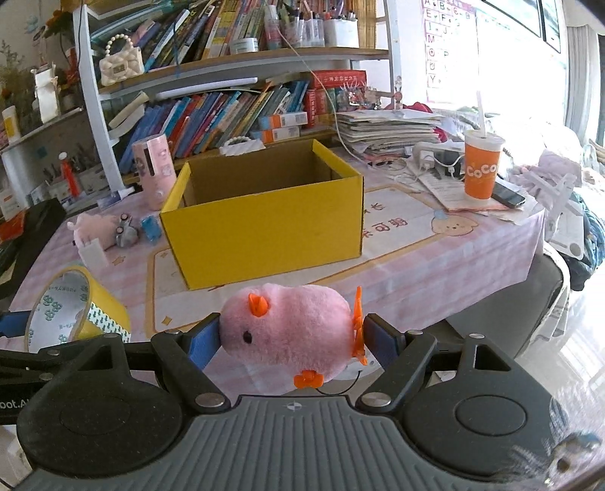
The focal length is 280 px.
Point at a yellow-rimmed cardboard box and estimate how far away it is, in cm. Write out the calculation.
Pixel: (280, 208)
Edge pixels: (164, 229), (363, 192)
Span in the image = sqrt((363 - 164)**2 + (229 - 192)**2) = 202 px
Real span ~ 24.0 cm
Distance from the camera = focal length * real span / span in the image = 280 * 24.0 / 202 = 33.3 cm
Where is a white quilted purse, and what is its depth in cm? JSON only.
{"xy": [123, 65], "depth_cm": 52.8}
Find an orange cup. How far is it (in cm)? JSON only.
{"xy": [482, 150], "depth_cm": 40.8}
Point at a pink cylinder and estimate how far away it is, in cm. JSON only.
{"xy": [152, 152], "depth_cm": 51.8}
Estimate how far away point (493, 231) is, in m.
0.409
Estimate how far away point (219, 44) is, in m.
0.656
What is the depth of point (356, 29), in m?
0.673
